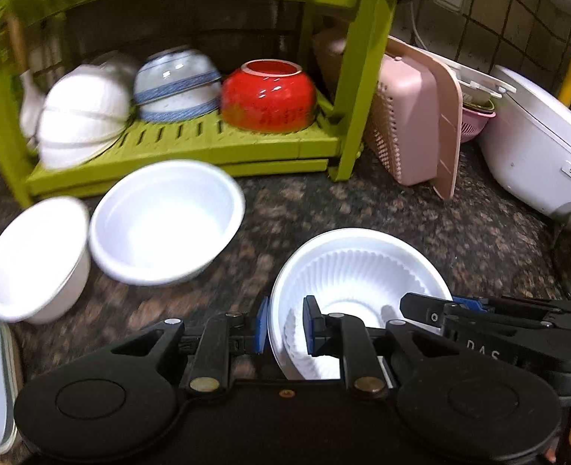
The estimated depth of the spot at 455,101 from the camera is 20.2 cm.
The camera is separated from the spot at 409,187 by 34.6 cm.
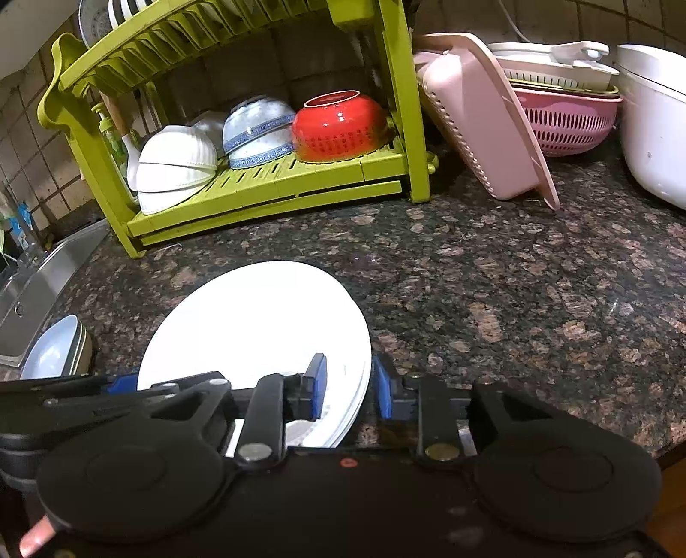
The estimated depth of the spot at 472,221 from the camera is 29.3 cm.
The camera is separated from the spot at 466,201 by 32.1 cm.
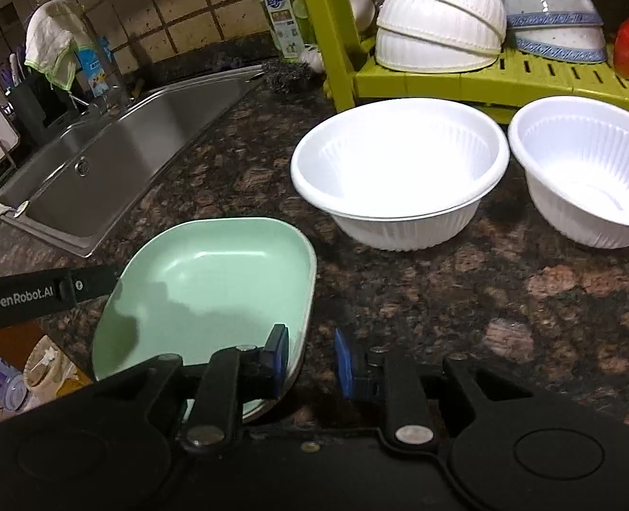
The estimated depth of the spot at 595,107 from the camera is 17.2 cm.
The camera is separated from the spot at 574,57 by 22.5 cm.
